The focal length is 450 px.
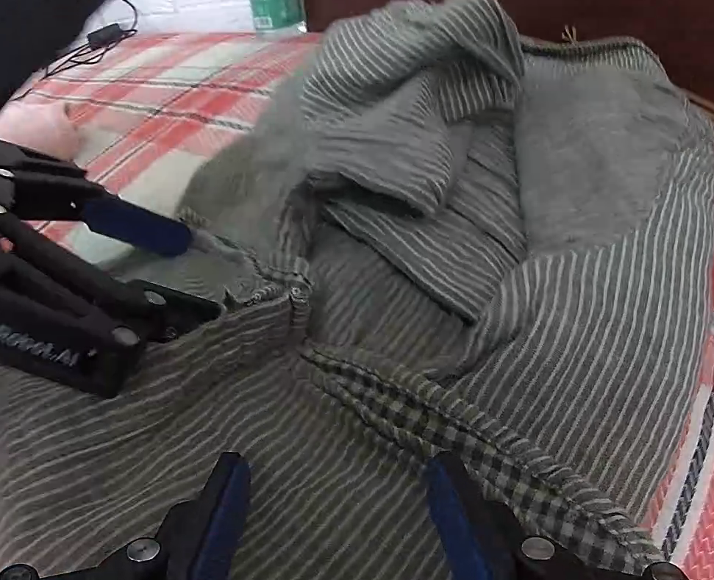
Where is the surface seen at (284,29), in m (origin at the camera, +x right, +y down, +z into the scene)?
(-0.083, -0.318, 0.477)

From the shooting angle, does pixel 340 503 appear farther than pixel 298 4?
No

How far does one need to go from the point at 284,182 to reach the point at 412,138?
5.2 centimetres

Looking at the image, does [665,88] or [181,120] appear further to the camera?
[181,120]

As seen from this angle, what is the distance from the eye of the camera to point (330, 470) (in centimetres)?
11.4

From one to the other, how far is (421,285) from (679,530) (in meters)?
0.126

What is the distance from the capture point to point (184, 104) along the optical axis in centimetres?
36.5

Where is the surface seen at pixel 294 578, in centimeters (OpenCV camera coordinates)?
(-1.4, 6.8, 9.1)

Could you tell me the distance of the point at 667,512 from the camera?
0.362 ft

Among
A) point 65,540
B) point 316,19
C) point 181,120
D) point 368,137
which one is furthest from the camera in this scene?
point 316,19

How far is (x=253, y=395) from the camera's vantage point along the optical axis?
12.9cm

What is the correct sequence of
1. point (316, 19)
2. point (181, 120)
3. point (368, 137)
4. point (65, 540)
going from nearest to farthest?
point (65, 540)
point (368, 137)
point (181, 120)
point (316, 19)

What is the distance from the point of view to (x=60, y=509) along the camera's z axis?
95 mm

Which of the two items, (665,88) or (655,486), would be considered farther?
(665,88)

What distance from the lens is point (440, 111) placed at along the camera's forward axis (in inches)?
6.91

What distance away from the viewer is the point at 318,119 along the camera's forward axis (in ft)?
0.583

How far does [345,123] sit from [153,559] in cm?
15.9

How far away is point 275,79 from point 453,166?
26.9cm

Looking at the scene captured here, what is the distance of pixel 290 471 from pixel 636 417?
0.331ft

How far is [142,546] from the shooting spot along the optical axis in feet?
0.217

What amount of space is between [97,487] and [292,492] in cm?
5.6

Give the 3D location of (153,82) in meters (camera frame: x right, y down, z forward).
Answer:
(-0.222, -0.237, 0.431)

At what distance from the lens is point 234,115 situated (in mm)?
327
